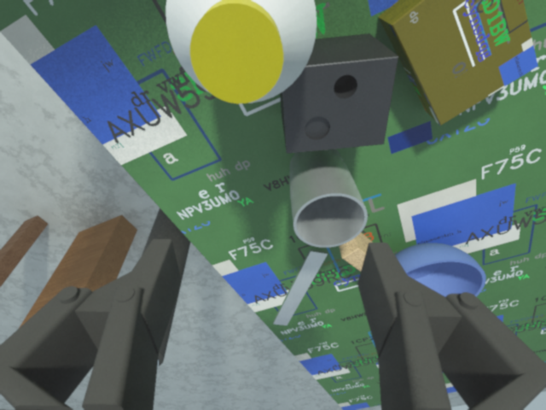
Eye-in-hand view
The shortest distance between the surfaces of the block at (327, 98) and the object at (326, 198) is 24 millimetres.
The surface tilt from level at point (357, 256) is 1°.
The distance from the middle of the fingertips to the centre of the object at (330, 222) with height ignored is 87 millimetres.
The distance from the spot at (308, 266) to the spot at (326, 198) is 122 millimetres.
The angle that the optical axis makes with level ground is 50°.
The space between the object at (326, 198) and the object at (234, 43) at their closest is 84 millimetres.
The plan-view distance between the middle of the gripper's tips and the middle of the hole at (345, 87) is 53 millimetres.
